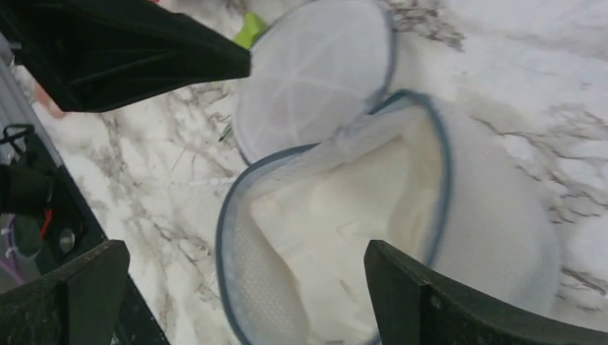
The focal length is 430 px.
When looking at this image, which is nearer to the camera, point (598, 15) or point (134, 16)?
point (134, 16)

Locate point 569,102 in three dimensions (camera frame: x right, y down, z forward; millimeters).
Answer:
(171, -45, 294)

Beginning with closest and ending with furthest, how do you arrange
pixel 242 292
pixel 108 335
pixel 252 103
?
1. pixel 108 335
2. pixel 242 292
3. pixel 252 103

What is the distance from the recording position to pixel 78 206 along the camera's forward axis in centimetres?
51.0

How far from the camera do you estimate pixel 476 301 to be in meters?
0.093

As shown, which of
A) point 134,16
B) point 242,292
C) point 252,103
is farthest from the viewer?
point 252,103

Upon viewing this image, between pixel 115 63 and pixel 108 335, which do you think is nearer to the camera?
pixel 108 335

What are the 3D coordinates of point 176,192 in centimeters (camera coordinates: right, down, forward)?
(-13.5, 2.1, 43.9)

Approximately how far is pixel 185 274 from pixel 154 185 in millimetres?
106

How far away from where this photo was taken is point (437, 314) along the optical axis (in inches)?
3.57

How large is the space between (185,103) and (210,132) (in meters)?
0.051

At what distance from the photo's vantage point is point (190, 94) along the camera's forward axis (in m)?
0.449

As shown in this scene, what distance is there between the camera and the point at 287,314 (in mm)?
253

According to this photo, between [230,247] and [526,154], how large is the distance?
0.208 meters

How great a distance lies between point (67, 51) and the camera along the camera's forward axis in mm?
167

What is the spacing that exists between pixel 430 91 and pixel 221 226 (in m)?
0.188

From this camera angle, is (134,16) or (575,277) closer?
(134,16)

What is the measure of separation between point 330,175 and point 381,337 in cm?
15.7

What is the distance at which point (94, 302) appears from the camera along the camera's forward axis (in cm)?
11.2

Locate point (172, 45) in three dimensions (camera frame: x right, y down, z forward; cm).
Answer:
(-5.3, -5.1, 17.0)

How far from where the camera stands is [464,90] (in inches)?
12.79

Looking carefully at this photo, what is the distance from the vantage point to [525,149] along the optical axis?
0.302 meters
